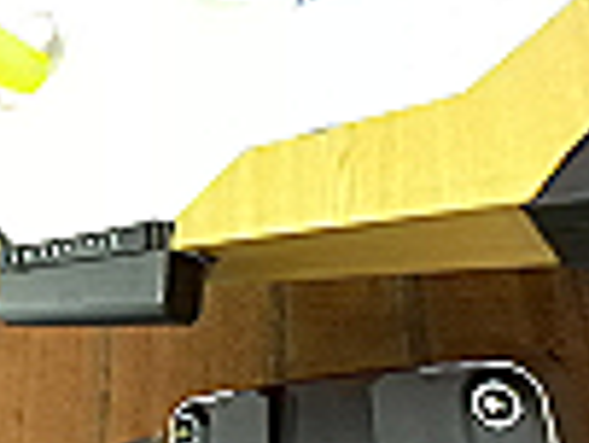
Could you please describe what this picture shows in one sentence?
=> A blurry close-up shows an angled yellow piece and dark grey parts above a brown wooden surface, with a very bright white area at the top and a bit of yellow-green in the upper left corner.
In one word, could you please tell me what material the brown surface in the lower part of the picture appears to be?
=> Wood
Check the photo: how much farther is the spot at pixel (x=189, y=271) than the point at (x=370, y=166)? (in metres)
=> approx. 0.096 m
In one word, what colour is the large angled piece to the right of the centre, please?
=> Yellow
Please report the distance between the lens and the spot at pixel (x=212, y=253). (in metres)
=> approx. 0.369 m
